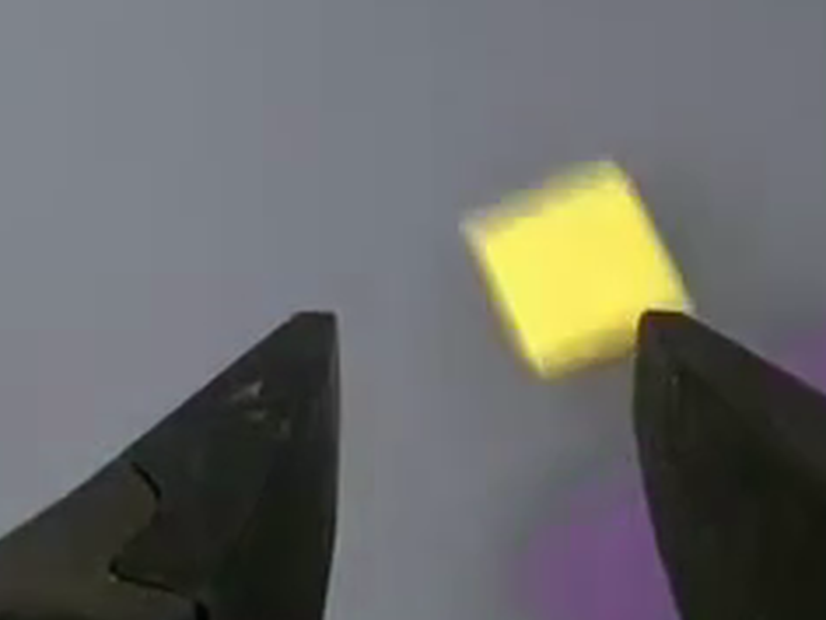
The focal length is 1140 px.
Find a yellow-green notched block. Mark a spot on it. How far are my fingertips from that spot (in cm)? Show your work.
Where the fingertips would meet: pixel (489, 385), depth: about 11.0 cm
Yellow-green notched block: pixel (565, 243), depth: about 20.1 cm
Ahead = object depth - fingertip depth = 20.1 - 11.0 = 9.1 cm
Right of the fingertips: about 2.2 cm
Down from the fingertips: about -0.9 cm
Straight-line distance = sqrt(ahead^2 + right^2 + down^2) = sqrt(9.1^2 + 2.2^2 + (-0.9)^2) = 9.4 cm
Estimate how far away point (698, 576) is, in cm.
9.1
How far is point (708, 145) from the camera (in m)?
0.21
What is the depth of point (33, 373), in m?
0.24
